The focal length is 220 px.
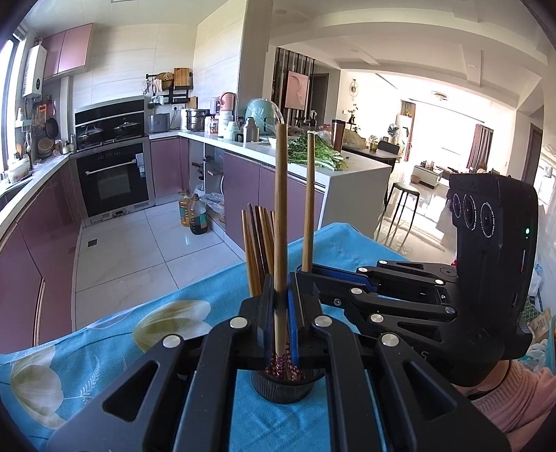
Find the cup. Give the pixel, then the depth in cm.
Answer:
(282,388), 17.7 cm

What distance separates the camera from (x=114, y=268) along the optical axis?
1.268 meters

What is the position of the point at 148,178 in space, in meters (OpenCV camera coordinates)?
(-1.363, -0.495, 1.953)

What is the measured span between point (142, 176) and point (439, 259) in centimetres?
334.3

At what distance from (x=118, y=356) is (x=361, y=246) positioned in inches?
22.11

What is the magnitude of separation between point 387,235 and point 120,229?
2841mm

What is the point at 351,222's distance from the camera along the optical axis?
1003mm

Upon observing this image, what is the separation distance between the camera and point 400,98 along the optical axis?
463.7 cm

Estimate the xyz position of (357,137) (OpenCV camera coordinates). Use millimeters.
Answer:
(914, -1008, 2233)

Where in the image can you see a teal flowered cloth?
(100, 349)

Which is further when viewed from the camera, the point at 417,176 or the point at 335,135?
the point at 417,176

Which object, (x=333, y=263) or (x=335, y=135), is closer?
(x=333, y=263)

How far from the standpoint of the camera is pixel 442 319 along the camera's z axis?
0.089 metres

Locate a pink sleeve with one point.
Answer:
[516, 395]

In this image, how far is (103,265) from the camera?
4.157ft

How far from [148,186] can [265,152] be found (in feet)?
5.317

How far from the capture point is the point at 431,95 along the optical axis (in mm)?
3618

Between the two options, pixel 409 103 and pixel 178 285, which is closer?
pixel 178 285

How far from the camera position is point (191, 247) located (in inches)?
64.25

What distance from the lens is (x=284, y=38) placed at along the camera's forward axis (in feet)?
7.747
